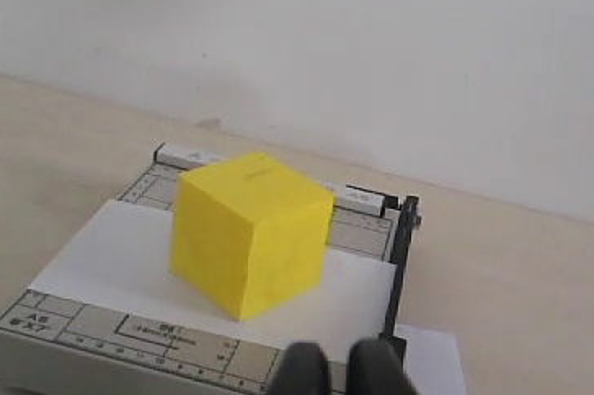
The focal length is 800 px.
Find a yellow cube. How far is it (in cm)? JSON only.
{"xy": [252, 230], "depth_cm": 39.4}
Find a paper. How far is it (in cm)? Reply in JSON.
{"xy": [101, 258], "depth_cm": 45.0}
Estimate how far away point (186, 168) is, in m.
0.561
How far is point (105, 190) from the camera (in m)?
0.595
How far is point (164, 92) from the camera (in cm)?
71.7
